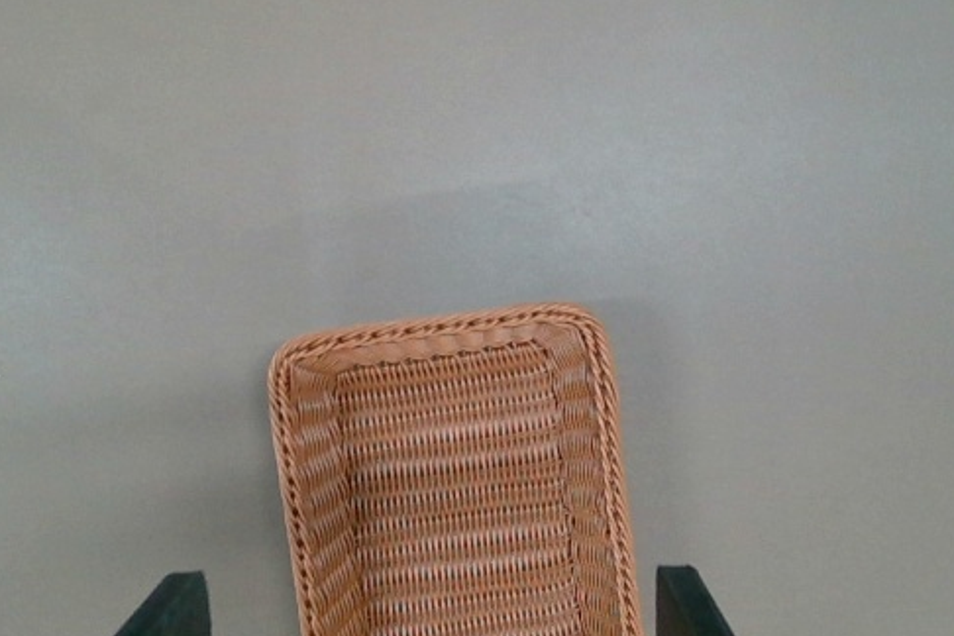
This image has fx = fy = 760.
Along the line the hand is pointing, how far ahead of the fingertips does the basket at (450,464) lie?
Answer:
42.4 cm or so.
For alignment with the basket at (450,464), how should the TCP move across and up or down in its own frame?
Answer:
Shift 1.1 cm to the left and 11.5 cm down.
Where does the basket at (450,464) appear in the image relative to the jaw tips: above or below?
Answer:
In the image, the basket at (450,464) is above the jaw tips.
